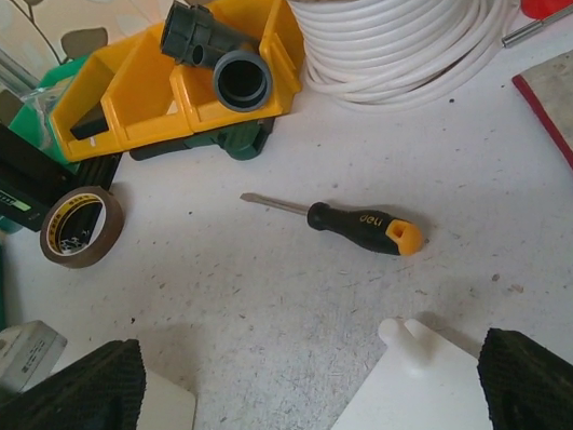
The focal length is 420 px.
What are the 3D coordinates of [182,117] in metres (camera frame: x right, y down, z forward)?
(-0.119, -0.112, 0.484)

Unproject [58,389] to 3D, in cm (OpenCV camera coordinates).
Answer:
(-3.8, 2.9, 7.0)

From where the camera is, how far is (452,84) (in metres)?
0.363

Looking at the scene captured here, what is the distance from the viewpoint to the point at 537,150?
0.299 metres

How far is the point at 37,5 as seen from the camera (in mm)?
604

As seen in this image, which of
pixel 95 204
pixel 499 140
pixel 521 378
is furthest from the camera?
pixel 95 204

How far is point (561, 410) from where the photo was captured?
66 mm

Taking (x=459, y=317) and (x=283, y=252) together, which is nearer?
(x=459, y=317)

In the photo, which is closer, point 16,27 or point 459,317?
point 459,317

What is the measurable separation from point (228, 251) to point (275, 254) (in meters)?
0.056

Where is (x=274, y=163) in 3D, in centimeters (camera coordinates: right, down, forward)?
(-1.2, -5.3, 43.3)

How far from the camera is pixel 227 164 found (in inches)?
18.49

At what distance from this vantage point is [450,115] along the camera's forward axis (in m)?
0.355

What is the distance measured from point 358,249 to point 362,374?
9.5cm

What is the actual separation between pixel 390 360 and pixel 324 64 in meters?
0.272

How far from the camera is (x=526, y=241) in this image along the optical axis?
27.0cm

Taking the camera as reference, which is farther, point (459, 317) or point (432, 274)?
point (432, 274)

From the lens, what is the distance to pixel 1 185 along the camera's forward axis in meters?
0.525

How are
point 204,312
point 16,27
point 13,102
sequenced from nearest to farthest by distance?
1. point 204,312
2. point 16,27
3. point 13,102

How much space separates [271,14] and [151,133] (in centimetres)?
20.3

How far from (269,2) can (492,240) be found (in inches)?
15.06

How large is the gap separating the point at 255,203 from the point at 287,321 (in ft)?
0.435

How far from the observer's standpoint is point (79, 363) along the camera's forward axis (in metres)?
0.080
